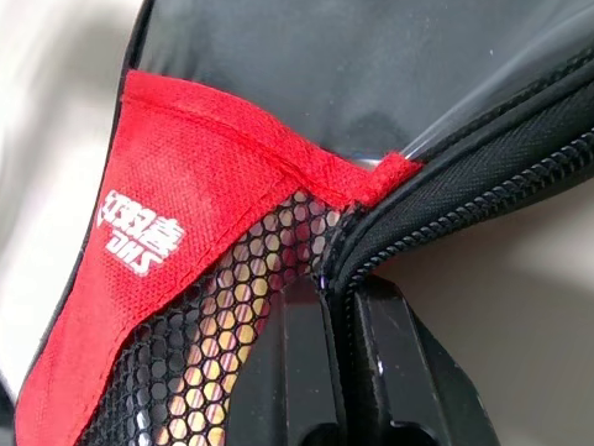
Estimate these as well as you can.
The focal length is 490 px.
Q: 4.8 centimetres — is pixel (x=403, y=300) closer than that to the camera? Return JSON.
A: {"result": false}
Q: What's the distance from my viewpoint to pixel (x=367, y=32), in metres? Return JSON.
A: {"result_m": 0.120}
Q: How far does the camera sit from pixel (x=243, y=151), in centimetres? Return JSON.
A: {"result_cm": 11.1}
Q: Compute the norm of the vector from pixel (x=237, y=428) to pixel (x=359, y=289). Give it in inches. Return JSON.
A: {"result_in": 1.3}
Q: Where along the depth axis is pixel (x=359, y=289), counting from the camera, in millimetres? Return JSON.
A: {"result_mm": 83}
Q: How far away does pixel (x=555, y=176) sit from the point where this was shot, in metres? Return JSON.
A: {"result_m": 0.072}
